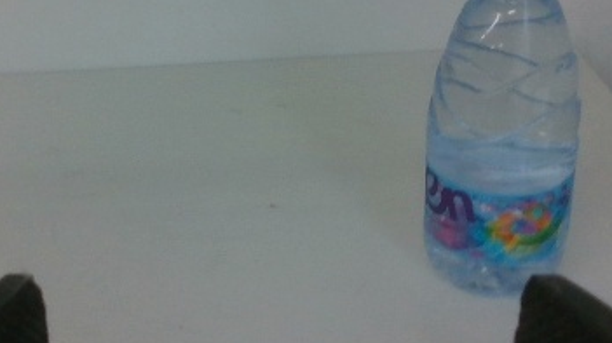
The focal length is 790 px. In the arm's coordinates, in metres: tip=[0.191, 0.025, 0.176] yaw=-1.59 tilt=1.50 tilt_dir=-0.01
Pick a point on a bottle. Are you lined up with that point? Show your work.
Bottle: pixel (506, 105)
Where the gripper would land if lowered vertically: below the picture
Gap right in the picture ≈ 0.101 m
Gap up in the picture ≈ 0.214 m
Picture right, in the arm's axes = (cos(yaw), sin(yaw)) = (cos(-1.59), sin(-1.59)) = (-0.019, -1.000)
Picture up, in the arm's axes = (-sin(yaw), cos(yaw)) = (1.000, -0.019)
Move = gap right × picture right + gap up × picture up = 0.101 × (-0.019, -1.000) + 0.214 × (1.000, -0.019) = (0.212, -0.105) m
Goal = tip + move = (0.191, 0.025) + (0.212, -0.105) = (0.403, -0.080) m
Length of the move = √(0.212² + (-0.105)²) = 0.237 m
Lined up (within 0.02 m)? 0.237 ≥ 0.02, so no
